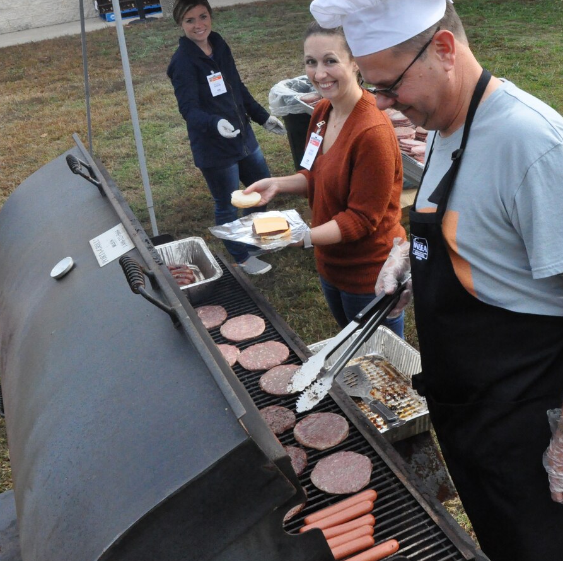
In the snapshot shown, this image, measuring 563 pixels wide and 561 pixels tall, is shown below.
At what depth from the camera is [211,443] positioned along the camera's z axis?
1.44 metres

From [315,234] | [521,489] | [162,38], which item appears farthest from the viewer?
[162,38]

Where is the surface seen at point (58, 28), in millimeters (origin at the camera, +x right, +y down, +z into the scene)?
(-5160, -5844, 15405)

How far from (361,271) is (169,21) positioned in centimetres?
1000

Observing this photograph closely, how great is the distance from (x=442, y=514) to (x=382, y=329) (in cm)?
146

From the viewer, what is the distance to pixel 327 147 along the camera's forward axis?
284 cm

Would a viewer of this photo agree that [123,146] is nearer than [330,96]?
No

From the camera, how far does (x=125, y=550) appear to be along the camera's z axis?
54.3 inches

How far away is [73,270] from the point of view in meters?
2.45

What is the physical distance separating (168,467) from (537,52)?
9.80 metres

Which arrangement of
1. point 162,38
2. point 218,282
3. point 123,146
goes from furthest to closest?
point 162,38, point 123,146, point 218,282

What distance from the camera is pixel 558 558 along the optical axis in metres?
1.77

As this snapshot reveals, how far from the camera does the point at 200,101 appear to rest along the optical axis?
4.74 metres

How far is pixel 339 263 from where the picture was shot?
2.94 m

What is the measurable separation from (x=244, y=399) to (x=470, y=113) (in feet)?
2.87

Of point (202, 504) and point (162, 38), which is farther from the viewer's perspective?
point (162, 38)

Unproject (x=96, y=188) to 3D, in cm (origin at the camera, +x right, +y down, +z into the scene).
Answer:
(-83, -41, 298)

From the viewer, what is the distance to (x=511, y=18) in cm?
1129

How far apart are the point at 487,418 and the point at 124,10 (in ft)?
47.9

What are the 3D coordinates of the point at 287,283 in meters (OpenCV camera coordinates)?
(0.05, 0.03, 5.09)

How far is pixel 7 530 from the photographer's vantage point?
8.34 ft

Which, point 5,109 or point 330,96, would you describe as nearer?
point 330,96

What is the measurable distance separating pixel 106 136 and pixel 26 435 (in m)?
7.46
